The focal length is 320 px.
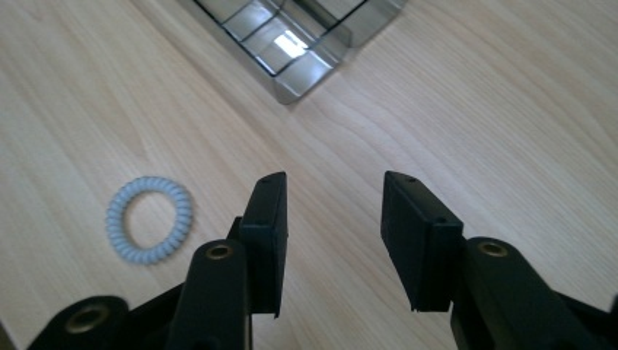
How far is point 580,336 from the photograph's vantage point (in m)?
0.05

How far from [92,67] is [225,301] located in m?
0.24

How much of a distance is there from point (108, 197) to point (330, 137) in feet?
0.48

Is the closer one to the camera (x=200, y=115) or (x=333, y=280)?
(x=333, y=280)

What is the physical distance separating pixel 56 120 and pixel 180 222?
11.7 cm

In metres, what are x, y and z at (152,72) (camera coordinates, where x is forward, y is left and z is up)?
(0.220, 0.109, 0.072)

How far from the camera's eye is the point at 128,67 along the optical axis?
0.22 m

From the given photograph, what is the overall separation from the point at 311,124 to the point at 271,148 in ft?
0.10

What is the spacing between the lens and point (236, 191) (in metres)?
0.20

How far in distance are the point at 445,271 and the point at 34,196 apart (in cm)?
24.4

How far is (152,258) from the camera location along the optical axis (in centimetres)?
18.7

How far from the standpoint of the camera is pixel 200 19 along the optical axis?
0.751 feet

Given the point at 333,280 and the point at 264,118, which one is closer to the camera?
the point at 333,280

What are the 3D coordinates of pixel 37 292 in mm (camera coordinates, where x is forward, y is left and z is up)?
(187, 161, -70)

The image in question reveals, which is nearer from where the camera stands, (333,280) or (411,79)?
(333,280)

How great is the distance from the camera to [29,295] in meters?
0.19

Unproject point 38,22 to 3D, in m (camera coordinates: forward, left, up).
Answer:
(0.233, 0.199, 0.112)

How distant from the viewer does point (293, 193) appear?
19.7cm

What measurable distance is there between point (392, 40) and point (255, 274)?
0.658 feet

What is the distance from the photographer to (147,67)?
221 millimetres

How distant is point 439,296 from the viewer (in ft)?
0.25
